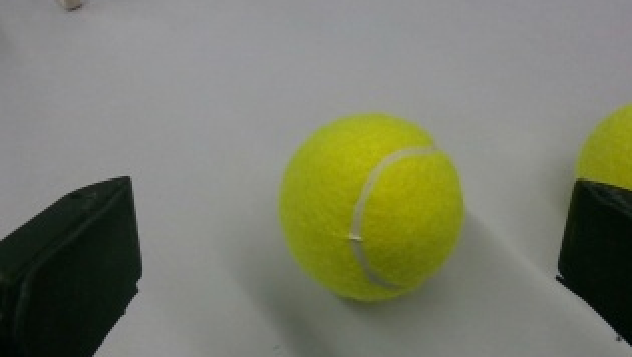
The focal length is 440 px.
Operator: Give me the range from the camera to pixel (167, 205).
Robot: 20.0 centimetres
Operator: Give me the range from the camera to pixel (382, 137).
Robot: 14.0 centimetres
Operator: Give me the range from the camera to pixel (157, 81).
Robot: 24.3 centimetres
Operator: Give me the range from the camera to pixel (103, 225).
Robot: 7.3 centimetres
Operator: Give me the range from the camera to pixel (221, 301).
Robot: 17.7 centimetres
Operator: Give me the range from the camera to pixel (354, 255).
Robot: 13.5 centimetres
